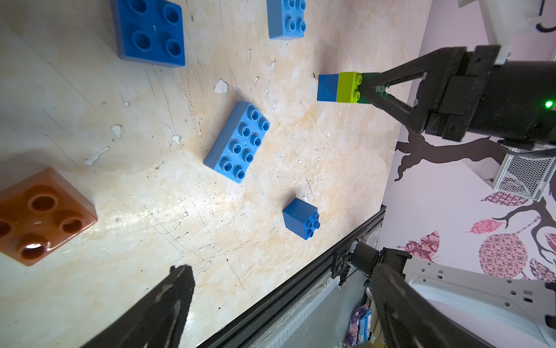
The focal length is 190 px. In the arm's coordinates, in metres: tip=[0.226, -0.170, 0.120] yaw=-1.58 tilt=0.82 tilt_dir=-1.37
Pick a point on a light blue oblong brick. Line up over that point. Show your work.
Light blue oblong brick: at (237, 141)
Where the gripper would land: (187, 200)
Offset right in the picture ≈ 0.042 m
Offset up in the picture ≈ 0.044 m
Picture right, in the arm's axes = (cos(yaw), sin(yaw)) = (cos(-1.58), sin(-1.58)) = (-0.009, -1.000)
Picture up, in the arm's axes = (-sin(yaw), cos(yaw)) = (1.000, -0.009)
Move = offset right * picture right + offset up * picture up = 0.042 * (-0.009, -1.000) + 0.044 * (1.000, -0.009) = (0.044, -0.042) m
Target = tip + move = (0.226, -0.170) + (0.044, -0.042) = (0.270, -0.212) m
Length of the move = sqrt(0.044^2 + (-0.042)^2) = 0.061 m
Lined up already (within 0.02 m)? 0.061 >= 0.02, so no
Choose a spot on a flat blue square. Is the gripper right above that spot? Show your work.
Flat blue square: at (151, 30)
Where the gripper would land: (187, 200)
Offset right in the picture ≈ -0.013 m
Offset up in the picture ≈ 0.112 m
Picture right, in the arm's axes = (cos(yaw), sin(yaw)) = (cos(-1.58), sin(-1.58)) = (-0.009, -1.000)
Picture up, in the arm's axes = (-sin(yaw), cos(yaw)) = (1.000, -0.009)
Move = offset right * picture right + offset up * picture up = -0.013 * (-0.009, -1.000) + 0.112 * (1.000, -0.009) = (0.112, 0.012) m
Target = tip + move = (0.226, -0.170) + (0.112, 0.012) = (0.338, -0.158) m
Length of the move = sqrt(0.112^2 + 0.012^2) = 0.113 m
Lined up (within 0.02 m)? 0.113 >= 0.02, so no
